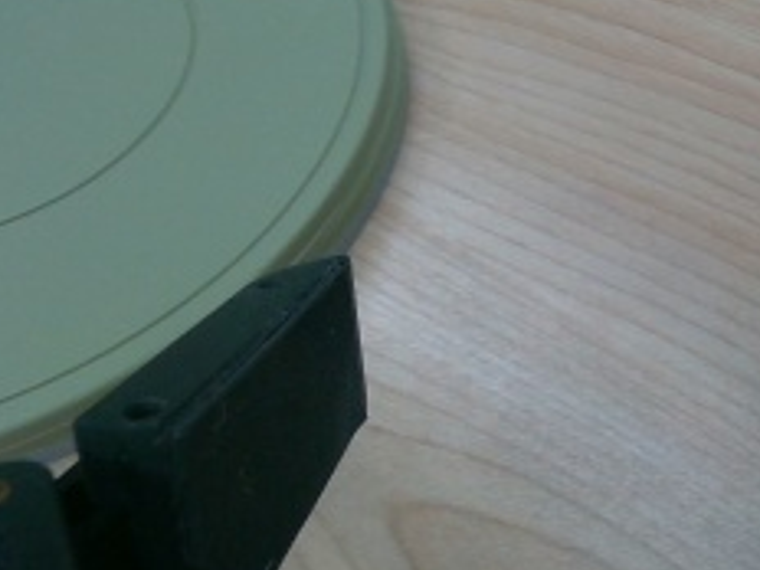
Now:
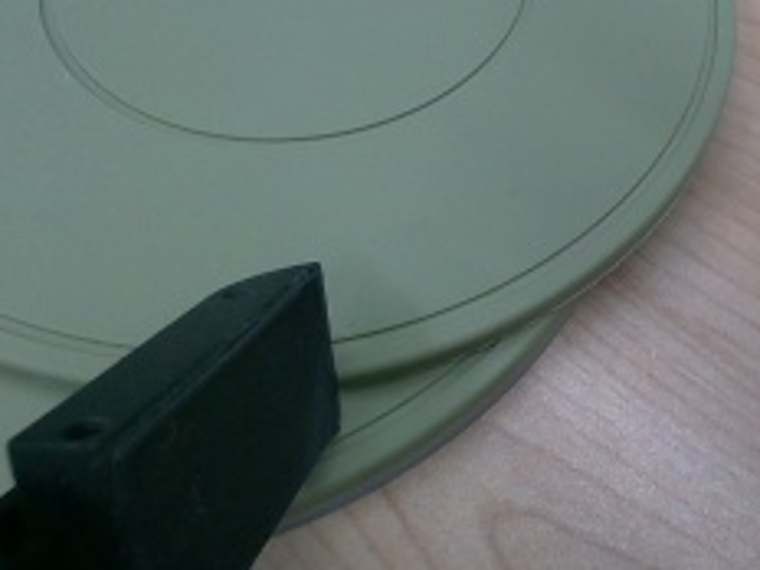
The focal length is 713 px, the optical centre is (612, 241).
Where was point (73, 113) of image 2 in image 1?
out of view
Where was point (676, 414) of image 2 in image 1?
[434, 319]
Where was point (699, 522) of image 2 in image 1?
[449, 402]
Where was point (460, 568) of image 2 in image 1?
hidden
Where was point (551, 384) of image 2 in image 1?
hidden
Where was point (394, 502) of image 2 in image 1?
hidden
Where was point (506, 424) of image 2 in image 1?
hidden
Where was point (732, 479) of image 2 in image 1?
[480, 365]
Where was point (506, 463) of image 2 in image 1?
hidden
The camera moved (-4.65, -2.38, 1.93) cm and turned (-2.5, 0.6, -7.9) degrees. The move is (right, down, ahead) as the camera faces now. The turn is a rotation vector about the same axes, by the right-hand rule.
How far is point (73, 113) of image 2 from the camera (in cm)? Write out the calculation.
Same point in image 1: out of view, so can't triangulate
Depth by eye ≈ 9.7 cm
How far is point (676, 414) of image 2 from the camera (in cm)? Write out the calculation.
Same point in image 1: (434, 319)
Lens distortion: small
With the camera's turn undone = (434, 319) rotated by (2.5, -0.6, 7.9) degrees = (420, 262)
Parallax in x = 420 - 676 = -256 px
Pixels from centre = 420 - 612 = -192 px
Depth = (focal length × move right - pixels from centre × move ahead) / parallax = (713 × (-4.65) - (-192) × 1.93) / (-256) = (-3315.45 - (-370.56)) / (-256) = -2944.89 / (-256) = 11.5 cm
